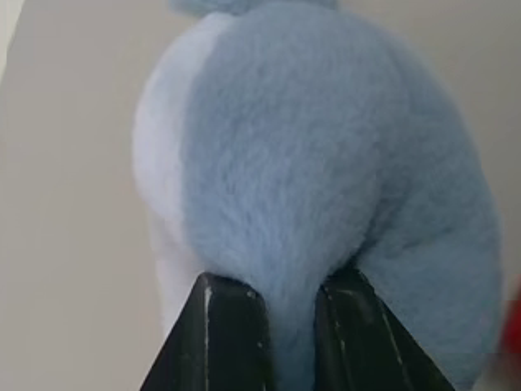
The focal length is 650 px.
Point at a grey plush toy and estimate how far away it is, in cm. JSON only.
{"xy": [304, 150], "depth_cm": 8.4}
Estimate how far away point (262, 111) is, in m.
0.09
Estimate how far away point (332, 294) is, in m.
0.08
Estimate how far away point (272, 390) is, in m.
0.07
